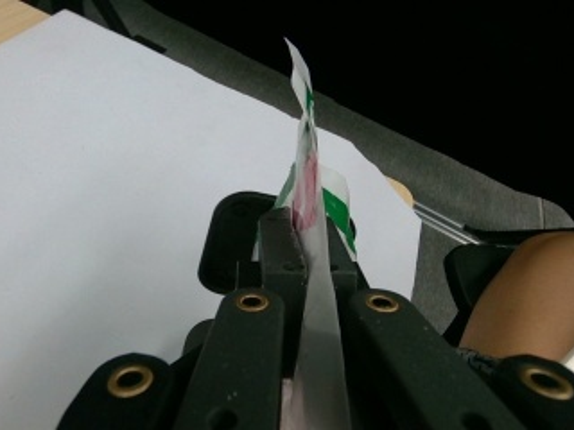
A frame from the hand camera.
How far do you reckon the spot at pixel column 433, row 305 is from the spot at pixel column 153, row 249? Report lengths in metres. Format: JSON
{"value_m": 1.080}
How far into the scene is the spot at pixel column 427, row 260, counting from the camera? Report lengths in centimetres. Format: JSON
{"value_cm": 131.5}
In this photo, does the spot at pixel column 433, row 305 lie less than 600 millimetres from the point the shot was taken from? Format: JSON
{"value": false}
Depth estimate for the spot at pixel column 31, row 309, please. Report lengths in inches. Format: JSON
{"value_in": 10.5}
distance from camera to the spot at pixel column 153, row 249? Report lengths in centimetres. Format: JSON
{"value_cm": 32.3}
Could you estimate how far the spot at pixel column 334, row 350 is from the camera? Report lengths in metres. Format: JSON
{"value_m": 0.072}
